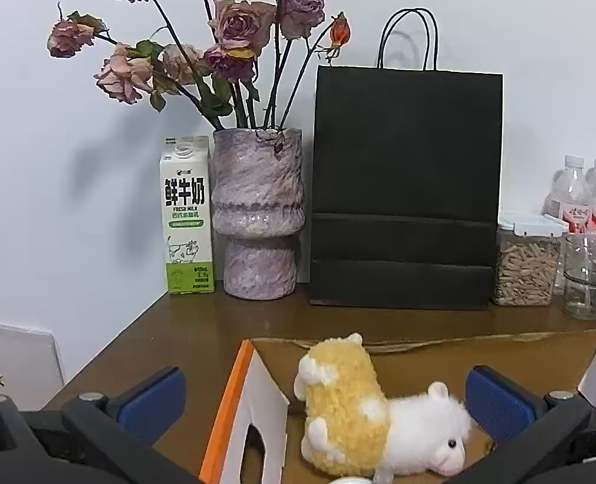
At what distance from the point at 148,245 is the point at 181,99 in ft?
0.86

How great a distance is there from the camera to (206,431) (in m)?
0.34

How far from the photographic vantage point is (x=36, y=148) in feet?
2.48

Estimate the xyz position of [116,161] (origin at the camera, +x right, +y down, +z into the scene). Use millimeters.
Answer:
(-327, -145, 737)

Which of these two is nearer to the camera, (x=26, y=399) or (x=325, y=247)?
(x=325, y=247)

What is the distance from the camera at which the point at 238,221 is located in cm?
59.9

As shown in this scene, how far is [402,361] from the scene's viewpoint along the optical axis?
346 millimetres

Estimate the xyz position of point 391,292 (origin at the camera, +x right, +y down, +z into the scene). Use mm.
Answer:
(128, 70, 596)

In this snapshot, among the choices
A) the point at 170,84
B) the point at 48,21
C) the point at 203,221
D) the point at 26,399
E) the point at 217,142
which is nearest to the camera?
the point at 170,84

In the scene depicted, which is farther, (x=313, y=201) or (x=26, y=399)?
(x=26, y=399)

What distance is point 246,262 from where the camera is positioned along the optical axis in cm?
62.5

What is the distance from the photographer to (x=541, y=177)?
63.9cm

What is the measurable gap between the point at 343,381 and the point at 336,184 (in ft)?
1.12

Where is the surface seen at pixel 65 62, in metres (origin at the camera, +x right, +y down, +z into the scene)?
(-0.447, -0.344, 0.707)

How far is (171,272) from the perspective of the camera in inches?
25.60

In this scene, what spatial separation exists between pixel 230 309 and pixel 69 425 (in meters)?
0.53

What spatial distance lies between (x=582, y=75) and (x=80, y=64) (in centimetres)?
88.9

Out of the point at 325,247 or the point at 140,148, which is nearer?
the point at 325,247

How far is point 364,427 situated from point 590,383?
0.801 ft

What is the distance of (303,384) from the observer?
1.012 feet

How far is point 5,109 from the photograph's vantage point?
2.446 feet

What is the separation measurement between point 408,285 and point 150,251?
455 millimetres

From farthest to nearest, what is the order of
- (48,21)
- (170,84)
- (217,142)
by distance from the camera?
(48,21), (217,142), (170,84)
